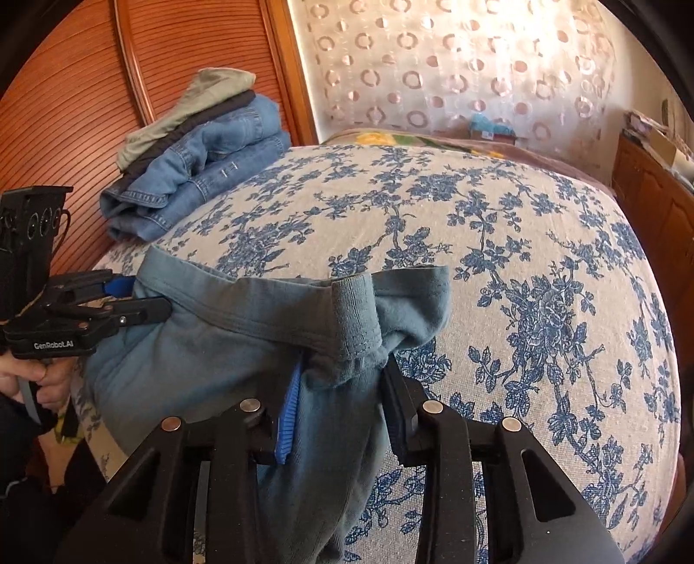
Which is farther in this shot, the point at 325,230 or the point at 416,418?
the point at 325,230

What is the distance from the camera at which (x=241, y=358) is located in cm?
12.7

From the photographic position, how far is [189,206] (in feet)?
0.97

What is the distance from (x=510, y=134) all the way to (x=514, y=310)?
72.28 inches

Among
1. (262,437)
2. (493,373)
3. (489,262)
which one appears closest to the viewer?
(262,437)

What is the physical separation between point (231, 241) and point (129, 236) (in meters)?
0.23

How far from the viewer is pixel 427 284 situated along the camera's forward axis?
0.11 meters

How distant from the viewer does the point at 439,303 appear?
0.11m

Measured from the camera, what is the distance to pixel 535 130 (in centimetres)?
121.5

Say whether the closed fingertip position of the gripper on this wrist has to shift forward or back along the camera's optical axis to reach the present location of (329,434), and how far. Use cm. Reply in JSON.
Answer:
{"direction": "back", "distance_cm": 3.6}

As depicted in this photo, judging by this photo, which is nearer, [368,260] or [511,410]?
[511,410]

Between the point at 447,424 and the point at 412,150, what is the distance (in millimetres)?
349

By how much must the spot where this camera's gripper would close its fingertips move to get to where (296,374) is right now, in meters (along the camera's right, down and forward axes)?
(-0.017, -0.005, -0.036)

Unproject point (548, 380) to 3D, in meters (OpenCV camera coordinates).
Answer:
(0.108, 0.048, 0.101)

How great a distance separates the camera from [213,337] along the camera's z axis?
0.14 metres

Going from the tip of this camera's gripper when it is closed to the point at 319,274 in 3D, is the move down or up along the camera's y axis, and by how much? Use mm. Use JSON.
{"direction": "up", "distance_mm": 46}

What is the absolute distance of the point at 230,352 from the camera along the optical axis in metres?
0.13

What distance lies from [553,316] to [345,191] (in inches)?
8.58

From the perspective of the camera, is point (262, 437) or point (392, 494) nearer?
point (262, 437)

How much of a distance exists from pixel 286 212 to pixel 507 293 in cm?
20.7

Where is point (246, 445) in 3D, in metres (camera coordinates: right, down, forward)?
(-0.024, 0.041, 0.057)

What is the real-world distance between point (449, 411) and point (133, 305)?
7.08 inches

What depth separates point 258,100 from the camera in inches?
12.52

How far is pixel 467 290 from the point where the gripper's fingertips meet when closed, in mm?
88

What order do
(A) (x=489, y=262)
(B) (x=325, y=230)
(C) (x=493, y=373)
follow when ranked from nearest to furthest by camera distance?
1. (C) (x=493, y=373)
2. (A) (x=489, y=262)
3. (B) (x=325, y=230)

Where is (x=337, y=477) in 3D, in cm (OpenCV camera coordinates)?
(-0.1, 7.3, 8.4)

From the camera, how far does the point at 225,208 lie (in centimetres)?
29.6
